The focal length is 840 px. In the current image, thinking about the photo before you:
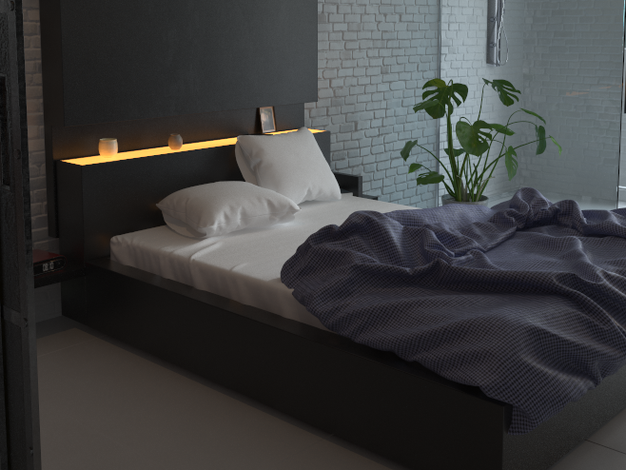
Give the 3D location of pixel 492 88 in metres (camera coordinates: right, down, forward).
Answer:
(1.27, -1.03, 5.85)

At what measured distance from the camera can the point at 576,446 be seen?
2.90 meters

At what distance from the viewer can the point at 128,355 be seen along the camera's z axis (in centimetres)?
368

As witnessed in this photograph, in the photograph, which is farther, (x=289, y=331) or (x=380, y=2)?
(x=380, y=2)

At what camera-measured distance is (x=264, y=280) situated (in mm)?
3223

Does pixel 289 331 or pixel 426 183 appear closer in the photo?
pixel 289 331

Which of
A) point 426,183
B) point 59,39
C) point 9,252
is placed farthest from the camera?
point 426,183

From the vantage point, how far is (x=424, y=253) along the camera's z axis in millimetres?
3156

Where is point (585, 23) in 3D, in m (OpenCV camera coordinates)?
(1.76, -1.36, 5.28)

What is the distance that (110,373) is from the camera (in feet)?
11.5

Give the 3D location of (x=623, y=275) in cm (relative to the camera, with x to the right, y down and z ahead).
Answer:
(107, 14, 294)

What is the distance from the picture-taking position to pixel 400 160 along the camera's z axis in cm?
596

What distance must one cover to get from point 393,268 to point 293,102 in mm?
2090

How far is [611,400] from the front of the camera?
3.01 metres

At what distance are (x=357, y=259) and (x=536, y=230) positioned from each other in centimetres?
95

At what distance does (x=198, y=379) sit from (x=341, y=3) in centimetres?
278

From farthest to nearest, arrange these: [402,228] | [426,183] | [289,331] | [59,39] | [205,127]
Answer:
[426,183], [205,127], [59,39], [402,228], [289,331]

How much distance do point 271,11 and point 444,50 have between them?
193cm

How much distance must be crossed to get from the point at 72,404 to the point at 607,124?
3.73 m

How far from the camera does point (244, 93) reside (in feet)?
14.8

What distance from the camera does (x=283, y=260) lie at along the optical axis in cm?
348

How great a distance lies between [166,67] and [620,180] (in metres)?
3.03

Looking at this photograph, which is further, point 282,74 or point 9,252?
point 282,74
